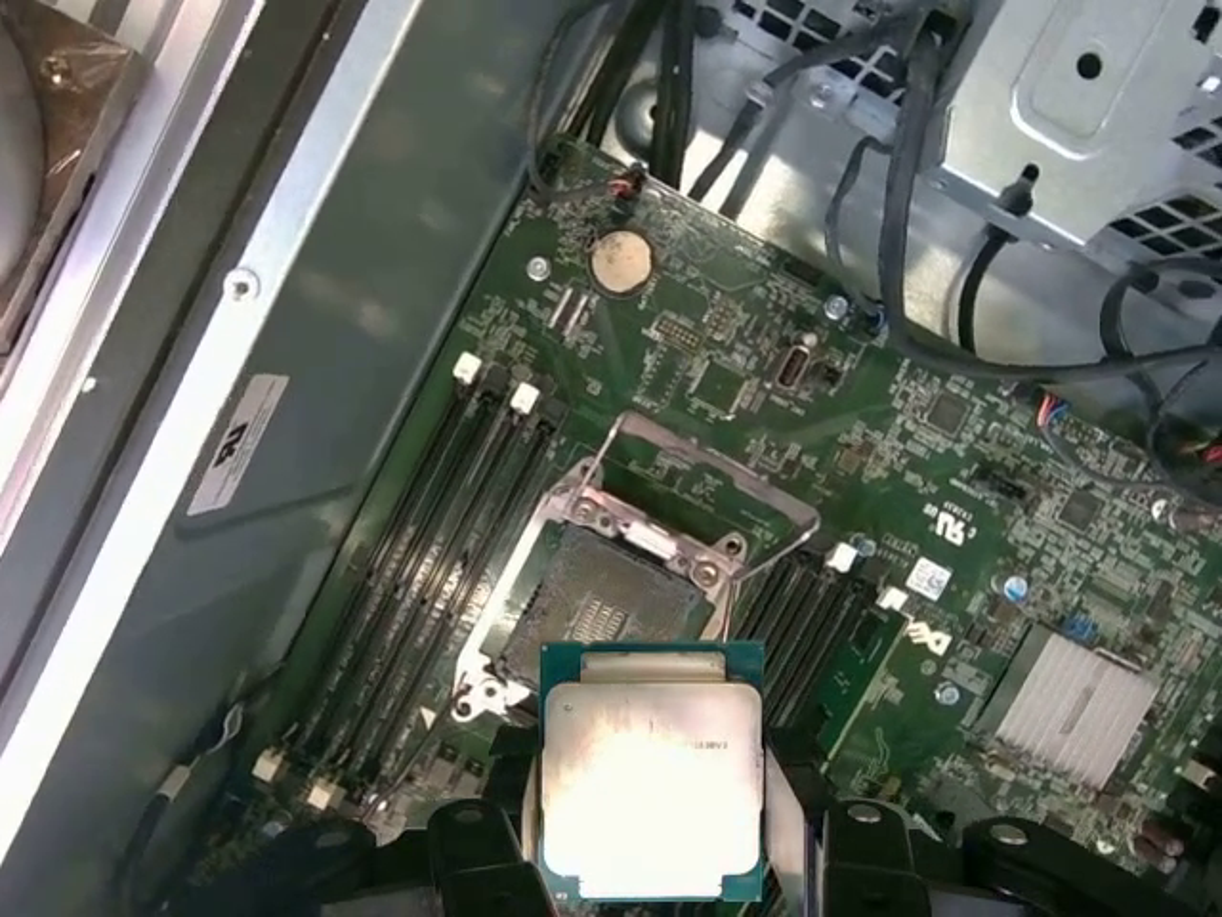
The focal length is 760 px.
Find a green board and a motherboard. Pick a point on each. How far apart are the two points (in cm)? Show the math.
Green board: pixel (881, 440), depth ≈ 26.1 cm
Motherboard: pixel (659, 411), depth ≈ 25.9 cm
Difference in the image plane ≈ 7.8 cm
Depth difference = 26.1 - 25.9 = 0.2 cm
Straight-line distance = √(difference in the image plane² + depth difference²) = √(7.8² + 0.2²) = 7.8 cm
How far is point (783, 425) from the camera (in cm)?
26.0
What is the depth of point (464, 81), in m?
0.155
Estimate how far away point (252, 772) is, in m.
0.248
